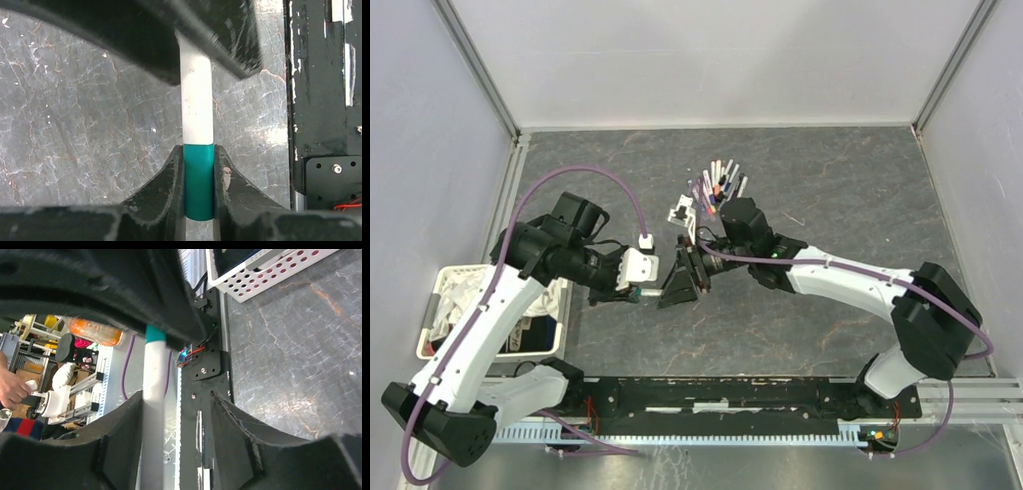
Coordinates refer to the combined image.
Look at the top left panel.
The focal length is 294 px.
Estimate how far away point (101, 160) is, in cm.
36.2
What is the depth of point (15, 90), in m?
0.357
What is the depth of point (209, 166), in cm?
11.4
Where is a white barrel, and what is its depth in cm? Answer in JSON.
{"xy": [197, 101], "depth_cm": 11.1}
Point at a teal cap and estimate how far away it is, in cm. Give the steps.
Pixel: (199, 185)
Endpoints: (199, 145), (199, 221)
Apparent size = 221 - 145 = 76 px
Real size ≈ 3.0 cm
Depth = focal length · real size / apparent size = 294 · 3.0 / 76 = 11.6 cm
